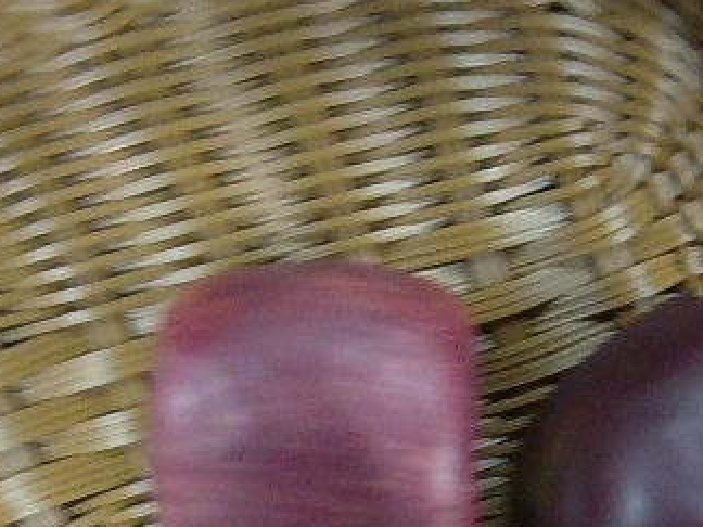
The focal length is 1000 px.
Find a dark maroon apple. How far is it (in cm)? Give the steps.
Location: (313, 387)
Opposite edges: (150, 441), (471, 441)
Size in the image = 471 − 150 = 321 px
Physical size ≈ 6.1 cm
Depth = focal length × physical size / size in the image = 1000 × 6.1 / 321 = 19.0 cm
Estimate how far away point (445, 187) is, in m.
0.250
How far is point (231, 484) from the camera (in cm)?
18.9
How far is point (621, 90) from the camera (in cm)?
25.2
